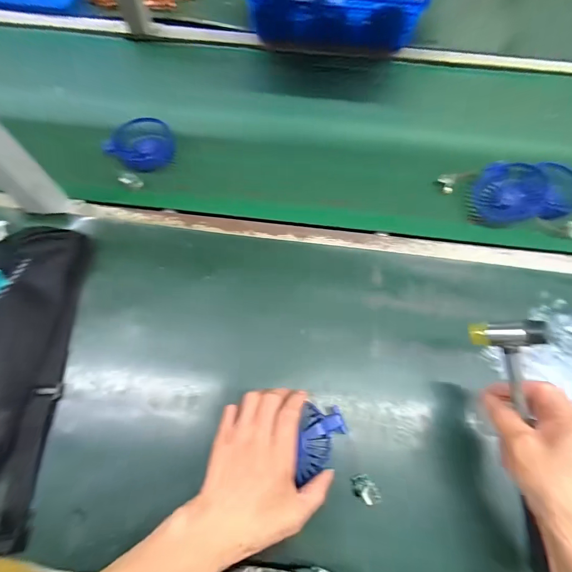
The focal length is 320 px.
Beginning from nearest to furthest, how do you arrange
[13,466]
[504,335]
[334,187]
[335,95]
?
[504,335] → [13,466] → [335,95] → [334,187]

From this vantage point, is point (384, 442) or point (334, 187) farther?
point (334, 187)

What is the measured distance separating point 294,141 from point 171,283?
522 mm

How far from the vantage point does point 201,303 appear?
1.404 feet

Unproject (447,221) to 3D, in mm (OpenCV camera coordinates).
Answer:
(401, -161, 798)

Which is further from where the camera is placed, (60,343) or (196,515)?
(60,343)

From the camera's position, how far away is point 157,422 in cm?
35.3

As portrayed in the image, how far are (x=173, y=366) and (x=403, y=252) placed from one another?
34.6cm

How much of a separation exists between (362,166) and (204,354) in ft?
2.049

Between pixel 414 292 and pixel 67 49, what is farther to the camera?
pixel 67 49

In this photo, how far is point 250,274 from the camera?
0.450 metres

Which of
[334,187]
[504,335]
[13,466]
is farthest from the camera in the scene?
[334,187]

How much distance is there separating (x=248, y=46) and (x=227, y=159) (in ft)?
0.750

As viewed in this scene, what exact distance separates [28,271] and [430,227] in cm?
81.7

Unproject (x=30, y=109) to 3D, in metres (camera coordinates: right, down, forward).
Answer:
(-0.347, -0.239, 0.435)

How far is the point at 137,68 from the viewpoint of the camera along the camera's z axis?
57.6cm

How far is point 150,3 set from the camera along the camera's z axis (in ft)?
2.063

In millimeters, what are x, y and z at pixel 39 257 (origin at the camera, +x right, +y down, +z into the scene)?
(-299, -34, 389)

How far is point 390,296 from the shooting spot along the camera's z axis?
1.428ft

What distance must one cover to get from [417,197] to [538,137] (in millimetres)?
377

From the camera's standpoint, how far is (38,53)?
0.444m

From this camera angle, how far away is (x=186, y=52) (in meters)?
0.623

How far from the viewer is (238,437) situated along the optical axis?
0.986 ft
